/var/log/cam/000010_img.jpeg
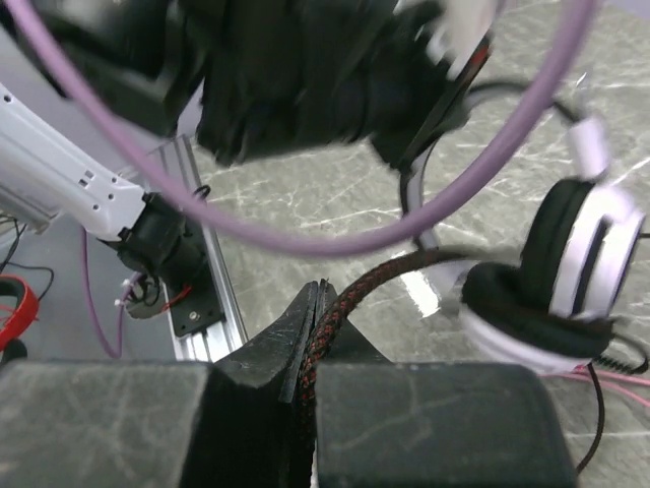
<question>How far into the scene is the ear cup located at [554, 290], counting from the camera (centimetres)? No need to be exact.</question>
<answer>25 centimetres.</answer>
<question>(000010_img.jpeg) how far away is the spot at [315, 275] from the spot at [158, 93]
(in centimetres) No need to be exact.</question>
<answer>37 centimetres.</answer>
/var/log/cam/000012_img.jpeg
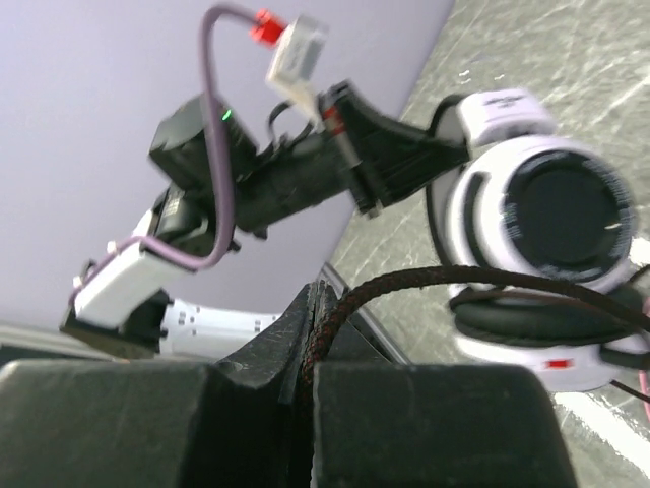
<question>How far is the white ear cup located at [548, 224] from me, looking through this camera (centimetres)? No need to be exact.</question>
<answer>19 centimetres.</answer>
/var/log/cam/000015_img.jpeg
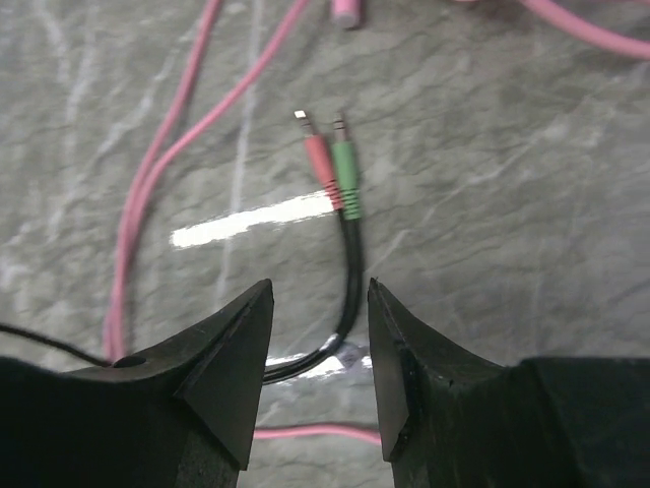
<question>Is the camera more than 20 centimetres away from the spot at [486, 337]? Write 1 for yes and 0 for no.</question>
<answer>0</answer>
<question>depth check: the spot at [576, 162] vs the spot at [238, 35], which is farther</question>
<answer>The spot at [238, 35].</answer>
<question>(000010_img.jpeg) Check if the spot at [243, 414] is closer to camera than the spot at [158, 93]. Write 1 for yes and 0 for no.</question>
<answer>1</answer>
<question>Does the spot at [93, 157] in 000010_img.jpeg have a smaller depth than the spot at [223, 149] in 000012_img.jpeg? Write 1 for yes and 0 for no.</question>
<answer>0</answer>
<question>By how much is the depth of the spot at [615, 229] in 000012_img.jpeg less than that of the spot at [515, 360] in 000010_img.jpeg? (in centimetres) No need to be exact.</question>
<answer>8 centimetres.</answer>
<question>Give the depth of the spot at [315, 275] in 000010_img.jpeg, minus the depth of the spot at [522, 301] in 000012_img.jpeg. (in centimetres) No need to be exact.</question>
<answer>32 centimetres.</answer>
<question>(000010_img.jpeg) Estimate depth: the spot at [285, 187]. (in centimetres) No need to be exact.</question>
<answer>61 centimetres.</answer>
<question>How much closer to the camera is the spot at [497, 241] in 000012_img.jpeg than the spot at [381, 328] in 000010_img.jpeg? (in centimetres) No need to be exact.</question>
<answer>27 centimetres.</answer>
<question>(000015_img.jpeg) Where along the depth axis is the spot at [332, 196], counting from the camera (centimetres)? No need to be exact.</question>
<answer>18 centimetres.</answer>
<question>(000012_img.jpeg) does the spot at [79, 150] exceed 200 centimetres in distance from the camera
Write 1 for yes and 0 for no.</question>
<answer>0</answer>
